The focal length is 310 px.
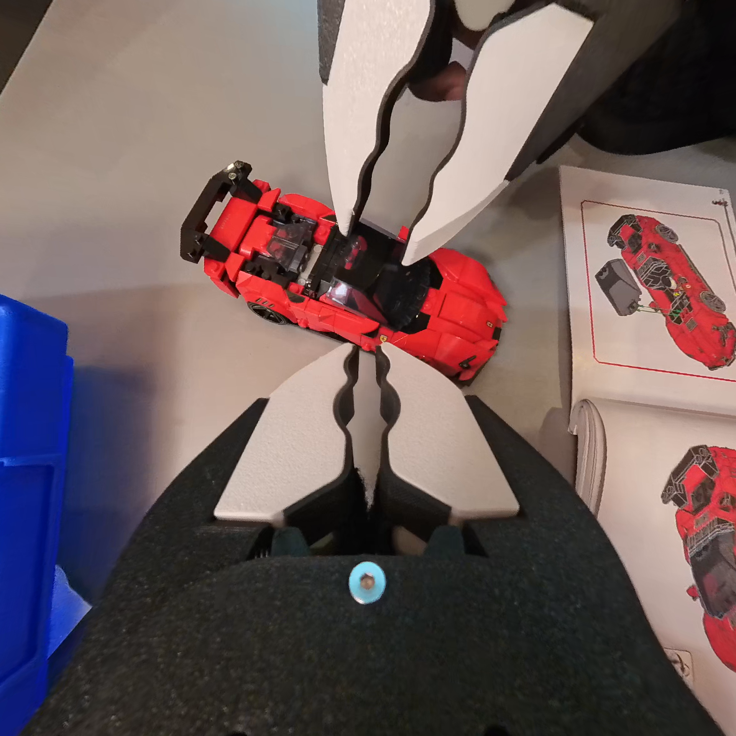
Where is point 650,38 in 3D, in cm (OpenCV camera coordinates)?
(7.7, -9.0, 8.4)

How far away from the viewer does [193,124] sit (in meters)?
0.23

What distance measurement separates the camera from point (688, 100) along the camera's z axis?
0.22m

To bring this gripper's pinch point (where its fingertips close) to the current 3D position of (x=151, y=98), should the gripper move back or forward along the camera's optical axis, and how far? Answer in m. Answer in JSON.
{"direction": "forward", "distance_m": 0.085}

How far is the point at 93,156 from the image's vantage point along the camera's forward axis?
0.705 ft

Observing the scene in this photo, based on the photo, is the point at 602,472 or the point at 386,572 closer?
the point at 386,572

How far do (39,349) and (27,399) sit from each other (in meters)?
0.02

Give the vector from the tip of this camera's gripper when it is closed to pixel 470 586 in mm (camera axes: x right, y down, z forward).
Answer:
(17, 43, -95)

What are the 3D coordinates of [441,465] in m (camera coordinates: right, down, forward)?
(0.017, 0.023, 0.074)

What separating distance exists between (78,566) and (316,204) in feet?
0.74

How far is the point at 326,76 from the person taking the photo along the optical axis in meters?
0.11

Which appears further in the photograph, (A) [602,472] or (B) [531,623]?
(A) [602,472]

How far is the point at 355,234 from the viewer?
156 mm

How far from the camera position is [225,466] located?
7.5 centimetres

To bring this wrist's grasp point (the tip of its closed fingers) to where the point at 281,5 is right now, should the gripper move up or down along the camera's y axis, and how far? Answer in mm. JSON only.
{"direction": "up", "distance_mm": 294}

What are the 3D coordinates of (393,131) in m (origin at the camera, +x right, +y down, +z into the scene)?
(0.019, -0.177, 0.231)

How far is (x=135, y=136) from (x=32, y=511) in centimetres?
24.5

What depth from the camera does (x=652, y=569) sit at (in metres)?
0.15

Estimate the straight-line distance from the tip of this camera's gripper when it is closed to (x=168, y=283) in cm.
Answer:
14.2

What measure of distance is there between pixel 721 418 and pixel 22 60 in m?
0.52

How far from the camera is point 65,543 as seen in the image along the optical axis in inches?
6.20

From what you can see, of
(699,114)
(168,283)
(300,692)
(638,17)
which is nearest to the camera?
(300,692)

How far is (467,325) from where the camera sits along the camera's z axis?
0.548ft

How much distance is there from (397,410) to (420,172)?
20.4cm

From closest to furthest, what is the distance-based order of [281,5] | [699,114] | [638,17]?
[638,17] < [699,114] < [281,5]

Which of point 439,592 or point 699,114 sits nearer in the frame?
point 439,592

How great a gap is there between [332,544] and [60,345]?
0.535 ft
